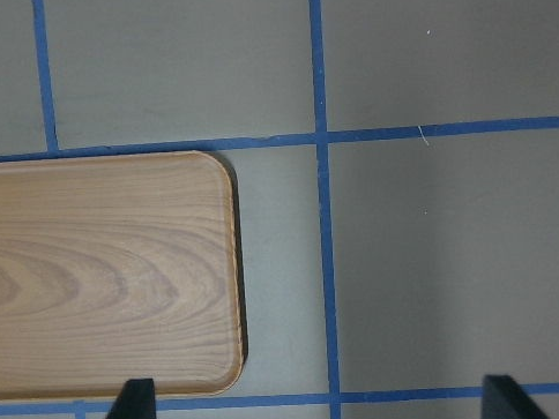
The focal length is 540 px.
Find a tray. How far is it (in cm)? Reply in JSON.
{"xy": [79, 276], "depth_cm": 49.8}
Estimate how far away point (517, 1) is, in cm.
45.6
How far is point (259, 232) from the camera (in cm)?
48.8
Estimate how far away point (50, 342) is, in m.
0.51
